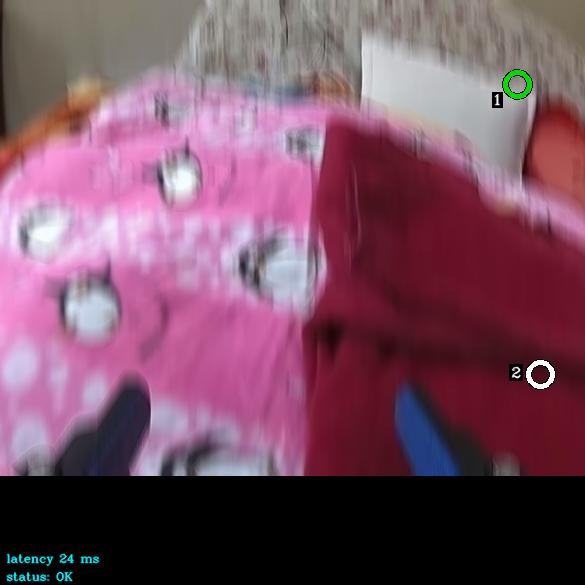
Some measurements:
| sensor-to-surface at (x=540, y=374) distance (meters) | 0.206 |
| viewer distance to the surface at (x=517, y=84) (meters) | 0.796 |
